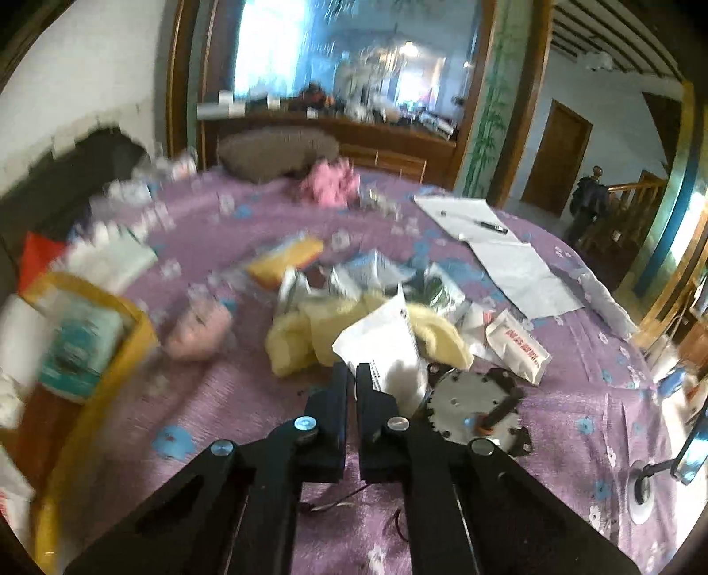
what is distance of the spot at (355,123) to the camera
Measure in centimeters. 87.3 cm
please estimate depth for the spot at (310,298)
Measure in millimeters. 194 mm
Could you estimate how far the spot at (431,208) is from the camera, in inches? 17.9 in
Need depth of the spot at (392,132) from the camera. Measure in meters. 0.880 m
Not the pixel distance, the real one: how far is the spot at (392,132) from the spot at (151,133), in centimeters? 137.4 cm
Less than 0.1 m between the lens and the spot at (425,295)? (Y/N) N
